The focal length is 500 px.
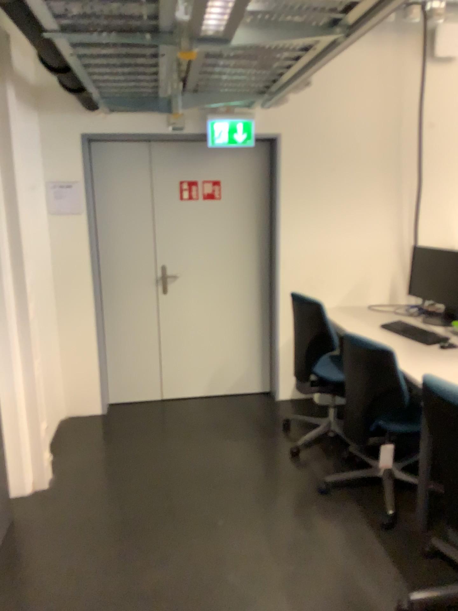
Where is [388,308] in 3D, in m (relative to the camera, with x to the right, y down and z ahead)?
(1.18, 0.07, 3.66)

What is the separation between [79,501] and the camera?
2654 mm

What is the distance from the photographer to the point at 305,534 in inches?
93.3

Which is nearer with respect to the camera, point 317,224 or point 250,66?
point 250,66

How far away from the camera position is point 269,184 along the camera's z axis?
3812 millimetres

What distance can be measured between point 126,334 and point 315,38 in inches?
105

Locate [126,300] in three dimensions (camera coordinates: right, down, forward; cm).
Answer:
(-78, 2, 383)

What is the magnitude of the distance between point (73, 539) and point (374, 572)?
1.37 m

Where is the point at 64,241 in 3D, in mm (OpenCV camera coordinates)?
(-1164, -410, 3545)

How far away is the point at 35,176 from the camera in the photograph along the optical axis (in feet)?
8.85

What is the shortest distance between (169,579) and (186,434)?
1.30m

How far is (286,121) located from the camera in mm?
3553

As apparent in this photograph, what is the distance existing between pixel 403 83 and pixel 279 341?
6.94ft

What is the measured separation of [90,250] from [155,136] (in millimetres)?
948

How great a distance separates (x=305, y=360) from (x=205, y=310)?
3.69ft

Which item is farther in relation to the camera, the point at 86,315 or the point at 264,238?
the point at 264,238

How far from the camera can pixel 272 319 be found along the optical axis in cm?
403

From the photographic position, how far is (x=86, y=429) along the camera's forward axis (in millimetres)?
3465

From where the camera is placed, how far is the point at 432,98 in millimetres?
3621

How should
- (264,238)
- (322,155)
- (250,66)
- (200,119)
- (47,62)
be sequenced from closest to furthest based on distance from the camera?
(250,66) < (47,62) < (200,119) < (322,155) < (264,238)

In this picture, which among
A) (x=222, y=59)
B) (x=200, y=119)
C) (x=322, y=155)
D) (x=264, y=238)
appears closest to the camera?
(x=222, y=59)

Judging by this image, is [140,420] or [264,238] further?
[264,238]

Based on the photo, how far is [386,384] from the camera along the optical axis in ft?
8.01
